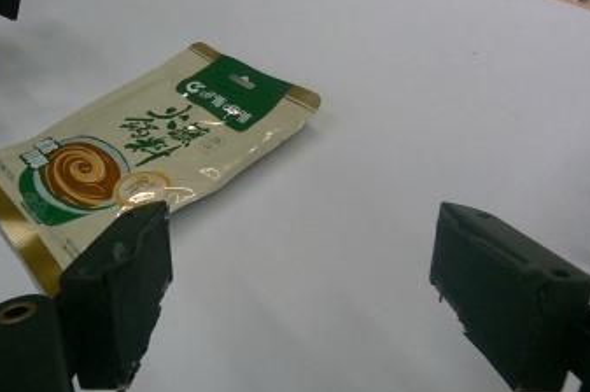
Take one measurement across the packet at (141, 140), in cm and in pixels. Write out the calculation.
True span ≈ 18.0 cm
Edges: (4, 230), (252, 68)
Apparent span = sqrt((252 - 4)^2 + (230 - 68)^2) = 296 px
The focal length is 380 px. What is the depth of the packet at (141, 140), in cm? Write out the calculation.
Distance = focal length * true span / apparent span = 380 * 18.0 / 296 = 23.1 cm
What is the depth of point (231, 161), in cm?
22.0
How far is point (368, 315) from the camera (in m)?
0.175
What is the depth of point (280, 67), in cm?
28.8
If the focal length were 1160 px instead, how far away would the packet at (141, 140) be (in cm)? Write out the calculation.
Distance = focal length * true span / apparent span = 1160 * 18.0 / 296 = 70.5 cm
